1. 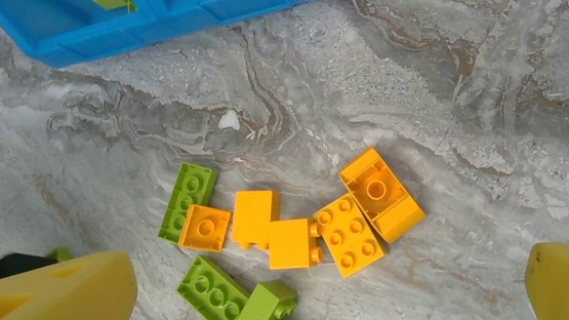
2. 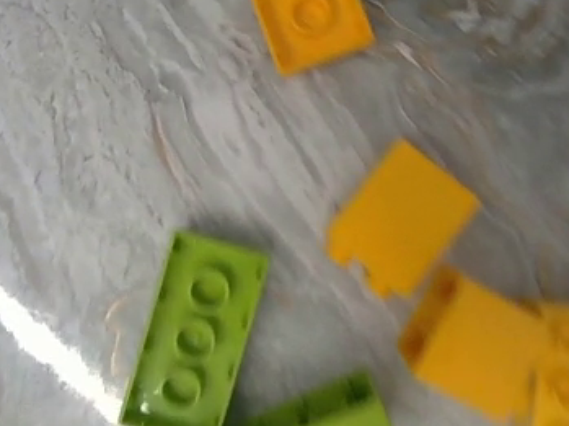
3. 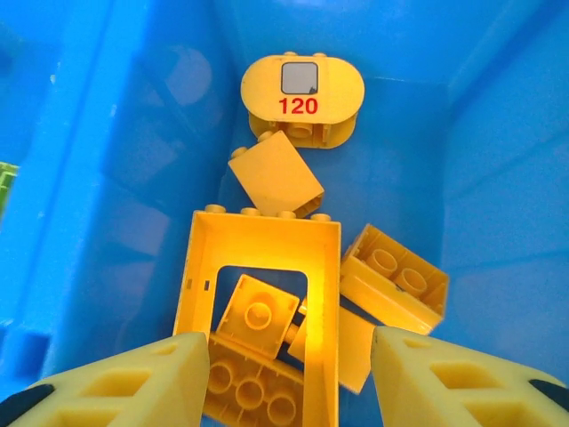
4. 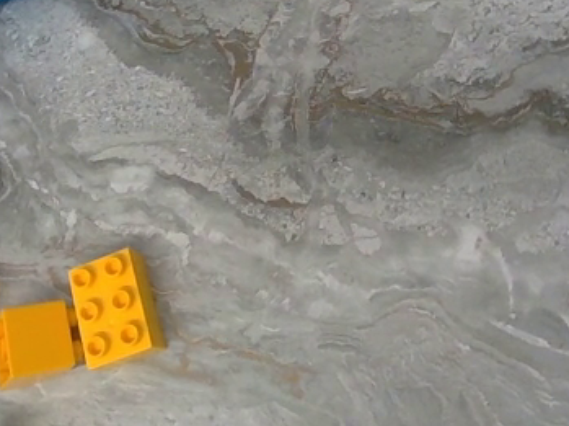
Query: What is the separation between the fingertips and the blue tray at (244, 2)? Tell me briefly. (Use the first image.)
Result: I'd put it at 28.0 cm.
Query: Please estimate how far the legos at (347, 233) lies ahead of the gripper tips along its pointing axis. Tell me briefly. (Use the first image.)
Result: 14.0 cm more.
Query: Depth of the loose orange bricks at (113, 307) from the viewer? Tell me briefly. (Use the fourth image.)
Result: It's about 28.7 cm away.
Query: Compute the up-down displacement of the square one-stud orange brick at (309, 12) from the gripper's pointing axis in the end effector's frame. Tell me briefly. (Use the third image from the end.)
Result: Approximately 2.7 cm up.
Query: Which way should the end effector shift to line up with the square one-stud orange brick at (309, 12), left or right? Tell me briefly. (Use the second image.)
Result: It's right for the square one-stud orange brick at (309, 12).
